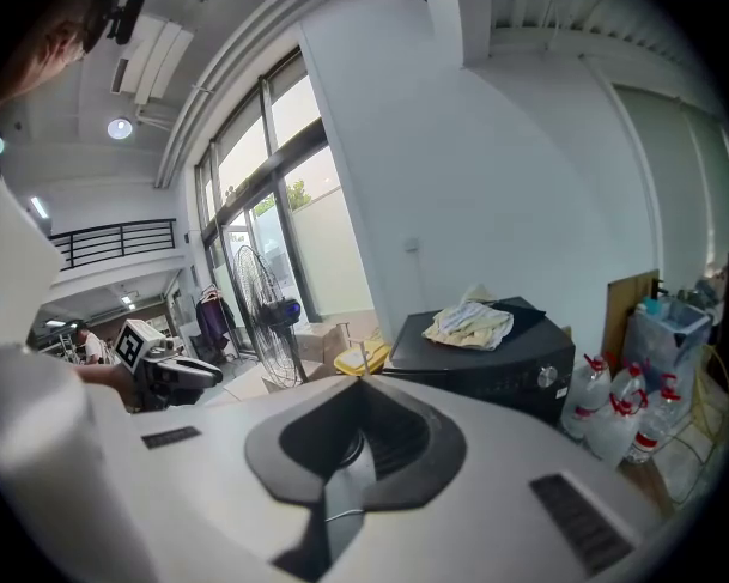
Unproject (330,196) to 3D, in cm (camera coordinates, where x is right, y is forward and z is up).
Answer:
(-33.0, 164.4, 93.9)

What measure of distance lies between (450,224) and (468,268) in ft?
0.967

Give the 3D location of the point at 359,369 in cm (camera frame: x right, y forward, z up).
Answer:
(-3.0, 111.9, -50.6)

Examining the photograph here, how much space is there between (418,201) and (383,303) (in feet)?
2.437

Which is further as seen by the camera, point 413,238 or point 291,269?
point 291,269

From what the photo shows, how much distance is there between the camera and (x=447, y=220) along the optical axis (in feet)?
3.323

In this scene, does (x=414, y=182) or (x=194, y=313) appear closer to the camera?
(x=414, y=182)

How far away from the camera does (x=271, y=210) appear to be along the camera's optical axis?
2.016 m

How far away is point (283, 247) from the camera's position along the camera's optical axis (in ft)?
6.723

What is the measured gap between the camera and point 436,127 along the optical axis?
2.832ft

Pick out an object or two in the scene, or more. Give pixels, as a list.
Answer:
- round knob [550,375]

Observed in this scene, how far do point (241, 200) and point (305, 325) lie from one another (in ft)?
6.700

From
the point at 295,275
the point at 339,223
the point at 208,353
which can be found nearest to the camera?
the point at 339,223

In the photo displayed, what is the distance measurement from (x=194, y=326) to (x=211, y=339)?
1086mm

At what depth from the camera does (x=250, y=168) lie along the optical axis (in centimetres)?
199.5

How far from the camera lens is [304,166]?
1.700 m

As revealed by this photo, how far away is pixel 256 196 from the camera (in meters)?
2.040

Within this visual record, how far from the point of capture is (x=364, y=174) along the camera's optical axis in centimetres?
114.8
